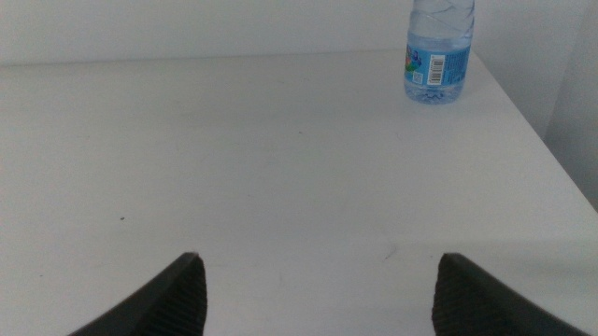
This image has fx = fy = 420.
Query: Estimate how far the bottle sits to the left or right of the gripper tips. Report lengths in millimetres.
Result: right by 134
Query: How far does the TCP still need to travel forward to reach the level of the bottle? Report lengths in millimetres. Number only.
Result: 348
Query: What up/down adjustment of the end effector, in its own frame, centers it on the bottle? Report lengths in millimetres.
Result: up by 60
